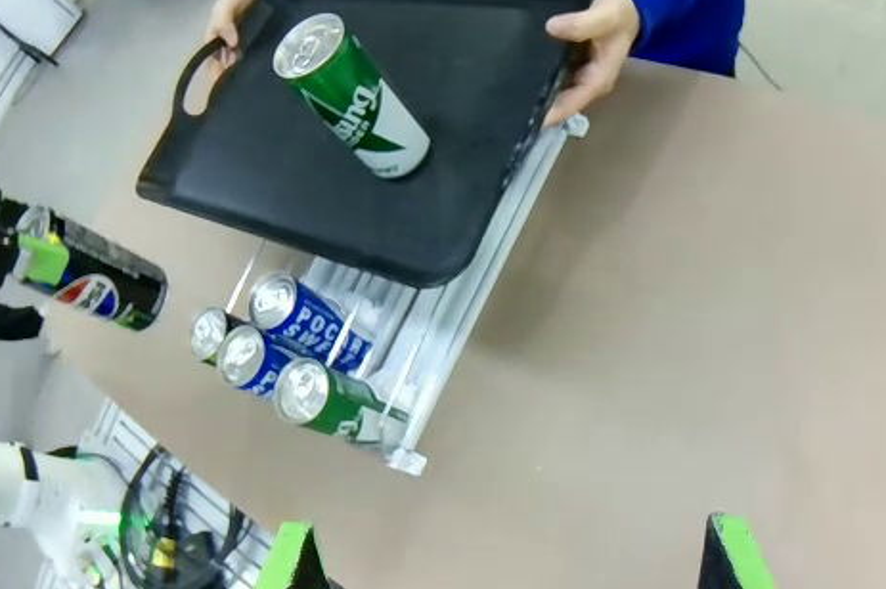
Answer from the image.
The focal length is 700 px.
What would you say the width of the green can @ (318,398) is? 4.8 centimetres.
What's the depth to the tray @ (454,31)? 55.6 centimetres.
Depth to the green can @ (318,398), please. 50.3 centimetres.
